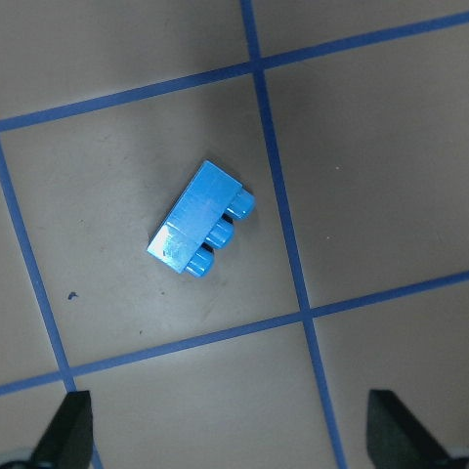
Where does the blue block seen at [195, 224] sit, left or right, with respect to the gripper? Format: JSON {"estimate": "left"}
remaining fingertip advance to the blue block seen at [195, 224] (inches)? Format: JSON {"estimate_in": 9.1}
